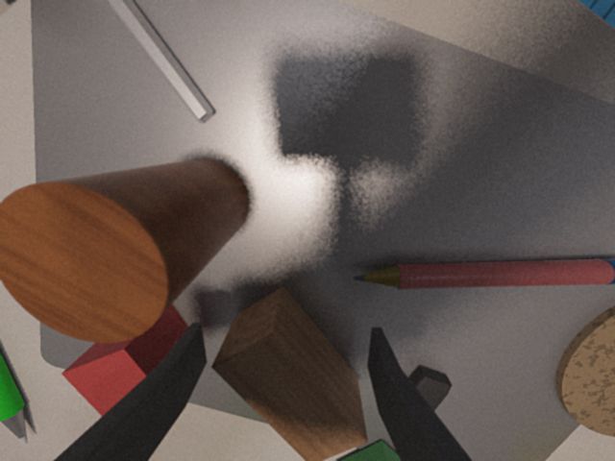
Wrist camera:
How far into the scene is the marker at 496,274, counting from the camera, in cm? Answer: 11.6
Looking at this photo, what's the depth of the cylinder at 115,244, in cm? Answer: 5.5
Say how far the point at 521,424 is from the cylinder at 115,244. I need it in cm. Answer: 23.1
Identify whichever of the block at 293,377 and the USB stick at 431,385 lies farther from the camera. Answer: USB stick
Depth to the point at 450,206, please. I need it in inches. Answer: 4.7
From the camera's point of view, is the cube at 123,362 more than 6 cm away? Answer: Yes.
